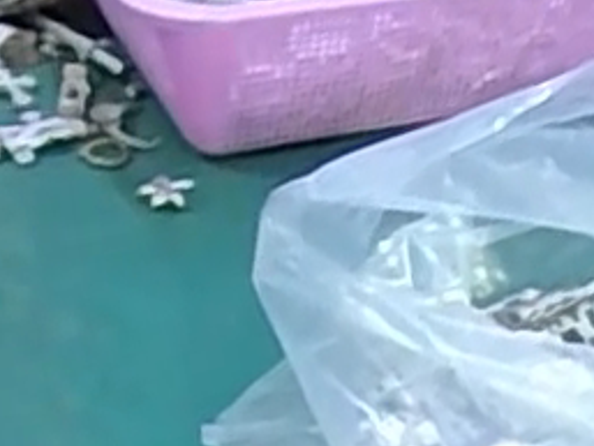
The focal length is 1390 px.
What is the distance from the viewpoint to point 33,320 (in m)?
0.48

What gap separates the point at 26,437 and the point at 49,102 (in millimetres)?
209

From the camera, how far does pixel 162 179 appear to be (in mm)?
539

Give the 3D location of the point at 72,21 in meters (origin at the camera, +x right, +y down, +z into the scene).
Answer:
(-0.102, -0.092, 0.638)

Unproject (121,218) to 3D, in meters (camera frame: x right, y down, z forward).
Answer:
(-0.066, -0.002, 0.529)

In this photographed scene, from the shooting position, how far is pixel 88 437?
0.43m

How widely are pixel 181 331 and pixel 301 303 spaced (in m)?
0.10

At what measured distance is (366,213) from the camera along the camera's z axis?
405 millimetres

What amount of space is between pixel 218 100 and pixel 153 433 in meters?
0.16

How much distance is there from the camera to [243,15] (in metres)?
0.50

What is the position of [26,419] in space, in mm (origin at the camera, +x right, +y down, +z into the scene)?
(-83, 60, 436)

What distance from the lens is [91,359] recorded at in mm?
462

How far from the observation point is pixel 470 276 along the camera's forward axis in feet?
1.54

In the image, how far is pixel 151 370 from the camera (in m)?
0.46

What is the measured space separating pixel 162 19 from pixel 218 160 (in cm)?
8.7

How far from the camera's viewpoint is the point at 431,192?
0.41 metres

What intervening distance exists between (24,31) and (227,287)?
0.687 feet

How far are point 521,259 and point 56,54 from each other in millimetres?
257
